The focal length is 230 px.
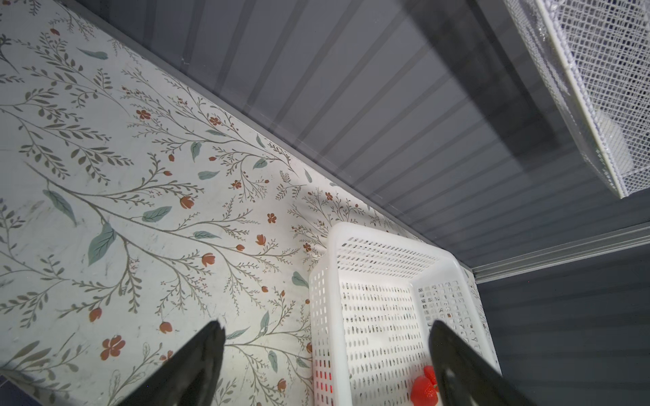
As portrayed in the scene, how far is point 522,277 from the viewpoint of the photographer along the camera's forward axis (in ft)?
2.35

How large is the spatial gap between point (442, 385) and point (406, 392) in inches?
15.09

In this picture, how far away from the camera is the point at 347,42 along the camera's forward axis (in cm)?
33.5

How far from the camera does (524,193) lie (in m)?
0.52

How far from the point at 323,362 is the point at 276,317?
77 mm

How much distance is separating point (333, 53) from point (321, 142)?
0.524 feet

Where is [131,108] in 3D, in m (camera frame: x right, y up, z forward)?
(-0.251, 0.114, 0.295)

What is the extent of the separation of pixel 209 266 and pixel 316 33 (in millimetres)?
333

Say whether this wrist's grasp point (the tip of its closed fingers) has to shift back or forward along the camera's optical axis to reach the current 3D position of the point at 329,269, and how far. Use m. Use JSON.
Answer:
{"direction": "forward", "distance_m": 0.159}

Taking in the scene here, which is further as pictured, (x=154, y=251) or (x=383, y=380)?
(x=383, y=380)

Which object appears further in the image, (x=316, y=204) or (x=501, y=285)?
(x=501, y=285)

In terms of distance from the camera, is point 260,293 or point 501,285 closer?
point 260,293

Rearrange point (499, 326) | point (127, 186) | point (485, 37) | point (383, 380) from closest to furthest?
point (127, 186)
point (485, 37)
point (383, 380)
point (499, 326)

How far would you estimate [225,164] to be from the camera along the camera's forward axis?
347 millimetres

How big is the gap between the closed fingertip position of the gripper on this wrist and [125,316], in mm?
227

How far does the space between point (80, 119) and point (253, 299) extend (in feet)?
0.91

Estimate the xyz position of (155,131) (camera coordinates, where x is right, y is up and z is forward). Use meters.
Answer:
(-0.224, 0.088, 0.302)

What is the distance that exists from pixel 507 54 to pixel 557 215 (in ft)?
1.48

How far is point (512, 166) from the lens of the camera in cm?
46.7

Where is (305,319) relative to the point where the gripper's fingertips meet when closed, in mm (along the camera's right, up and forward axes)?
(-27, -105, 230)

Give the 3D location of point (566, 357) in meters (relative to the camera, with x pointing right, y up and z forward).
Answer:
(0.610, -0.364, 0.573)

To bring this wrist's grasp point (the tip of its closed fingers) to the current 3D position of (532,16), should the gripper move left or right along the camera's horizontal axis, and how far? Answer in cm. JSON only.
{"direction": "right", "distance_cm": 19.0}

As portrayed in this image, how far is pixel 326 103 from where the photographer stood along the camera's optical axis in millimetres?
410

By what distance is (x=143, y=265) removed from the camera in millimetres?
237

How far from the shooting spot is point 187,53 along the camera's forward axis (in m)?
0.37

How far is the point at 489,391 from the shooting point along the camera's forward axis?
0.203ft

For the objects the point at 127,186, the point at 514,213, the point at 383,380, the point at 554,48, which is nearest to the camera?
the point at 554,48
